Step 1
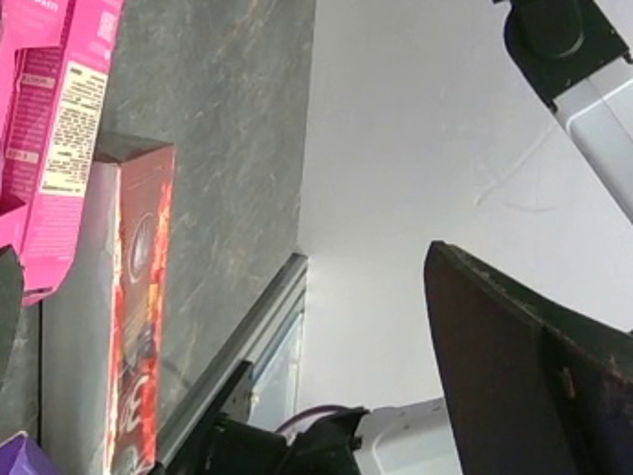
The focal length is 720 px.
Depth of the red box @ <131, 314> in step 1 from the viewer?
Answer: 35.0 cm.
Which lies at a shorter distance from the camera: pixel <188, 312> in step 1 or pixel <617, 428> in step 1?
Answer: Pixel <617, 428> in step 1.
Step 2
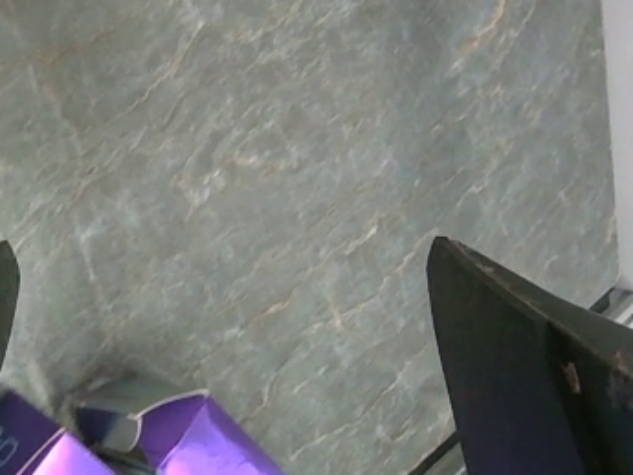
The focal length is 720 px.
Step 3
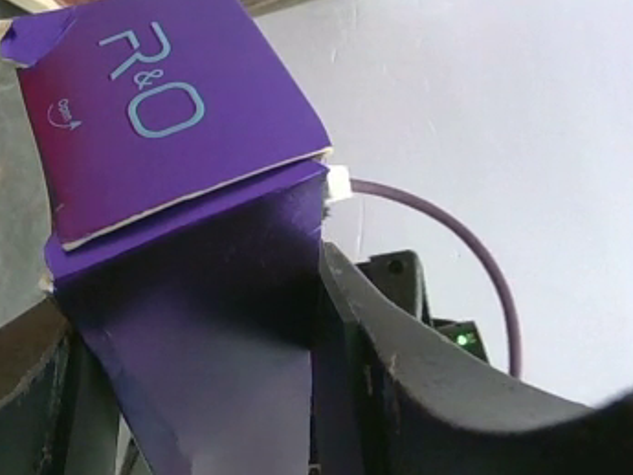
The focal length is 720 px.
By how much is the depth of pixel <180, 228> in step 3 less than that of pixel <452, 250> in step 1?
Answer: 4.7 cm.
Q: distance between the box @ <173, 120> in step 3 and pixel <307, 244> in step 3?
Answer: 2.7 cm.
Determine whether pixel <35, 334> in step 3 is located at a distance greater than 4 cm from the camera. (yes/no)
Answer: Yes.
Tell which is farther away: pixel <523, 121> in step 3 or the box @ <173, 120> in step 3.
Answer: Pixel <523, 121> in step 3.
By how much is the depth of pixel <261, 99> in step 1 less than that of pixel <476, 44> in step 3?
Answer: 22.7 cm.
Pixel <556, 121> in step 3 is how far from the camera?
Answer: 84.6 cm.
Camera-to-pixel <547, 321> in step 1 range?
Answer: 10.3 cm.
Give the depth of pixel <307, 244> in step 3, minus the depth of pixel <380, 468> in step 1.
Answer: -45.7 cm.
